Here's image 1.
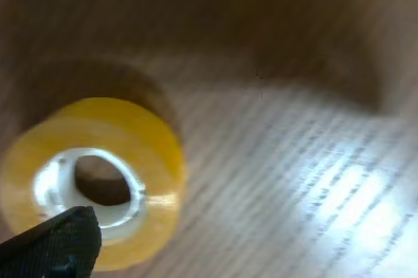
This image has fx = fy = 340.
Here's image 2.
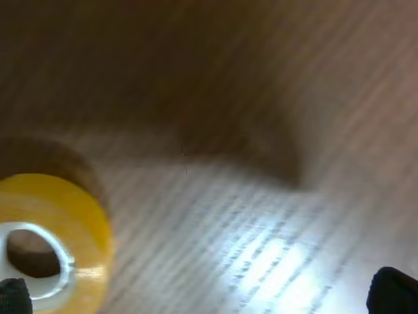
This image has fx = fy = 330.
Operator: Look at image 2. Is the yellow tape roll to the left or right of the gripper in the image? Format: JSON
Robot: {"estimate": "left"}
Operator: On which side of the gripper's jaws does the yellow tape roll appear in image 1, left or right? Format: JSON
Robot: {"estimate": "left"}
